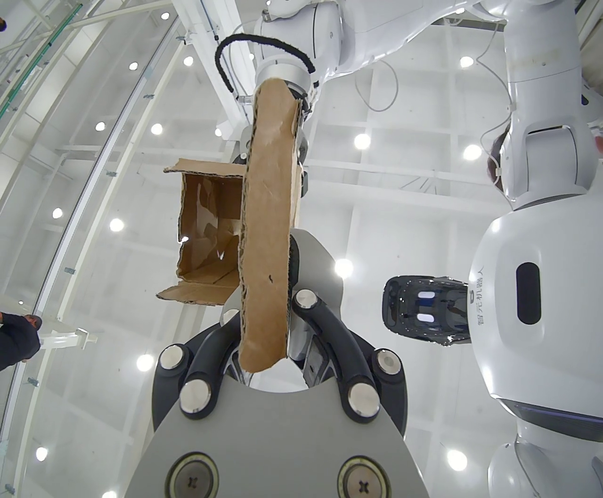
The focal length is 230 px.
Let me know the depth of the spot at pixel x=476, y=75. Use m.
approx. 3.79 m
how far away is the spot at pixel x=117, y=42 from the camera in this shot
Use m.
approx. 4.30 m
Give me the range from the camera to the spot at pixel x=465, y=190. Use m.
approx. 3.56 m
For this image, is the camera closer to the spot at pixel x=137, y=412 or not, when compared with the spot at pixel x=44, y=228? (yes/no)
yes
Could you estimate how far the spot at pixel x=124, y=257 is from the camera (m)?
approx. 4.04 m
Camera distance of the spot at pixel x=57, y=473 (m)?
approx. 3.44 m
